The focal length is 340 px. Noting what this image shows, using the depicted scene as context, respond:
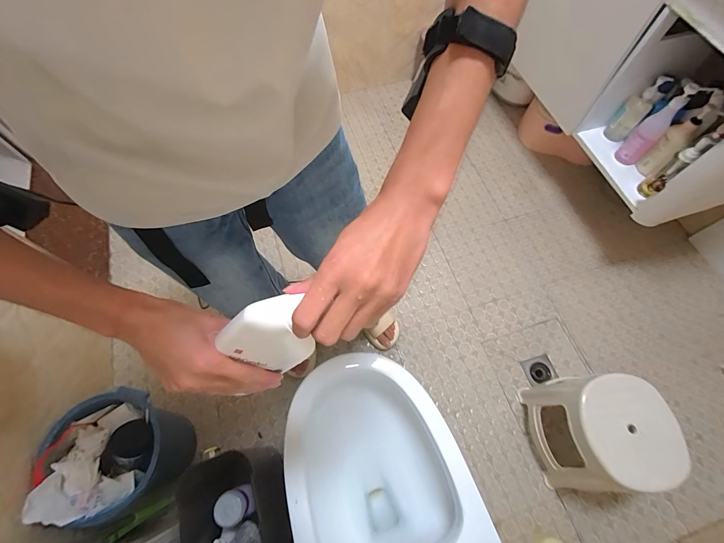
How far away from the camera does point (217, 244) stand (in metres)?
0.49

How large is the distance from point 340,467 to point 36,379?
0.80 metres

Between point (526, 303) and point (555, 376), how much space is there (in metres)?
0.27

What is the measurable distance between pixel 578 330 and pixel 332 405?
0.98 metres

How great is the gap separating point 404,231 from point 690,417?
1.46m

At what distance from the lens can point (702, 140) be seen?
0.93m

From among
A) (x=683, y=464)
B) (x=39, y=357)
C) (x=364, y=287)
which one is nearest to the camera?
(x=364, y=287)

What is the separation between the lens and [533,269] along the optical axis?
1323 millimetres

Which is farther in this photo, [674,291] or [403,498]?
[674,291]

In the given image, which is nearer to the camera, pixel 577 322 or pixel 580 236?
pixel 577 322

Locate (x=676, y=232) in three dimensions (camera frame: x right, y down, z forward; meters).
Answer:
(1.314, -0.164, 1.415)

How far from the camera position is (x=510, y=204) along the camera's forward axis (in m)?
1.45

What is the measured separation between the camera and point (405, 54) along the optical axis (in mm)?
1638

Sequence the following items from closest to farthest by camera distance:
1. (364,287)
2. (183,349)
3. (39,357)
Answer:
1. (364,287)
2. (183,349)
3. (39,357)

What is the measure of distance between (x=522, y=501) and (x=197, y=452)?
980 mm

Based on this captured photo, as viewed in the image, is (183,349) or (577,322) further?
(577,322)

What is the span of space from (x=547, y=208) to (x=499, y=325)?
60.0cm

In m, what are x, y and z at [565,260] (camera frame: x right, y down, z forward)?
(0.808, -0.042, 1.346)

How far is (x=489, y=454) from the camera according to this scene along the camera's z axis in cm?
105.2

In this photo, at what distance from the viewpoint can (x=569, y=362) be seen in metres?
1.17

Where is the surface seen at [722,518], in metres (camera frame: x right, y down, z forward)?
(1.058, 0.727, 0.994)

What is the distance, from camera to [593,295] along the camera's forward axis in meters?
1.29

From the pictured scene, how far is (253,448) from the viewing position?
1.03 m
